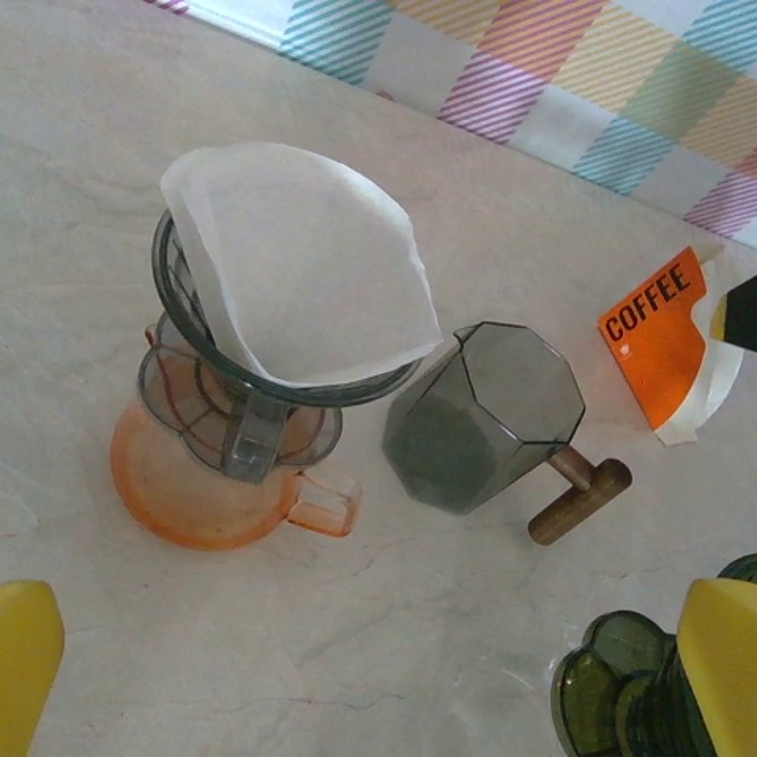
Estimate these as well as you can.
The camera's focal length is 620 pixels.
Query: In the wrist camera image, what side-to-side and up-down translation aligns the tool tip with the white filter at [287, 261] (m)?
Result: left by 0.030 / up by 0.010
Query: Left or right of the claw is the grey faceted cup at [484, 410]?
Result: right
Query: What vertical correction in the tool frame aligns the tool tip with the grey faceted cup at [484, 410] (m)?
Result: down by 0.085
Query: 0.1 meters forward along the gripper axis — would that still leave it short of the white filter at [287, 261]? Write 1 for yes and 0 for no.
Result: 1
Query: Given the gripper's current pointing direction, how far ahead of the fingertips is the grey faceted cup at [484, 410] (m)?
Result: 0.218
